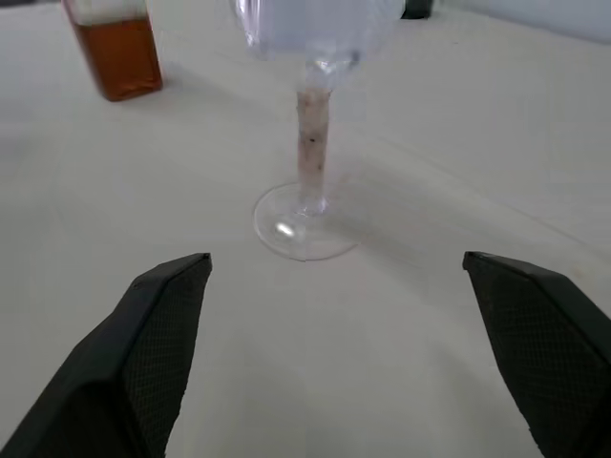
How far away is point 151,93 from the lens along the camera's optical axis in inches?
13.36

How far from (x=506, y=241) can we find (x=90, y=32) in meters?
0.329

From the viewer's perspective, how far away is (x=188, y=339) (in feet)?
0.269

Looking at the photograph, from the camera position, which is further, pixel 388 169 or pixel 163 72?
pixel 163 72

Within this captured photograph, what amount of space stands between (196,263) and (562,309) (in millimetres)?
76

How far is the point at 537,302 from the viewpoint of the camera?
0.235 ft

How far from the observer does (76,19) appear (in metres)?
0.285

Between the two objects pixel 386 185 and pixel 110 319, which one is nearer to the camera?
pixel 110 319

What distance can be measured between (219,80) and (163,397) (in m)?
0.338

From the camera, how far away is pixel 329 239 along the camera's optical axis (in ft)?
0.673

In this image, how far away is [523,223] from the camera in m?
0.209

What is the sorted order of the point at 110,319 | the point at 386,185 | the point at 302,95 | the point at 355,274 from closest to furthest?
the point at 110,319 → the point at 302,95 → the point at 355,274 → the point at 386,185

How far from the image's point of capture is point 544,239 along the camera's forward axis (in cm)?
19.9

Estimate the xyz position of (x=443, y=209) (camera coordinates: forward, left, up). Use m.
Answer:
(0.216, -0.083, 0.012)

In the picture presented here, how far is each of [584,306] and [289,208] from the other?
0.168m

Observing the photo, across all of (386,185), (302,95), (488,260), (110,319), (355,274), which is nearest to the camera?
(110,319)

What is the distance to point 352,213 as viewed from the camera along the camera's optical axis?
219 millimetres

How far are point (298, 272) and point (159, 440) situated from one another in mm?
125

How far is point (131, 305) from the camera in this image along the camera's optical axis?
0.068 metres

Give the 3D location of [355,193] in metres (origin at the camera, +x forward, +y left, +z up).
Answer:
(0.231, -0.034, 0.022)

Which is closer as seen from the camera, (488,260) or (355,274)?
(488,260)

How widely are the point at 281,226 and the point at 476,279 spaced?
0.429 feet

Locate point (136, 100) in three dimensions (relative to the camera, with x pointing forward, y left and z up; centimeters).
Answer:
(33.0, 14.4, 11.4)
